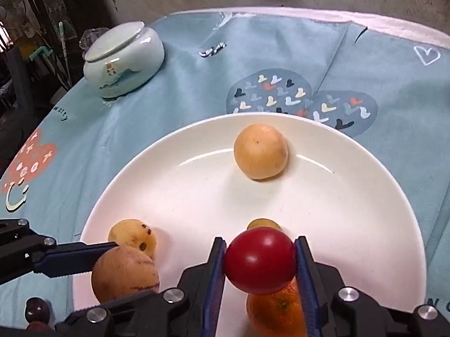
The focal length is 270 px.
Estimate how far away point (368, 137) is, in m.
0.23
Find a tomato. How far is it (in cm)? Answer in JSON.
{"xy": [261, 255], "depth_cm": 10.2}
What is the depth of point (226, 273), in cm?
10.8
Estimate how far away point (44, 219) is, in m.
0.24
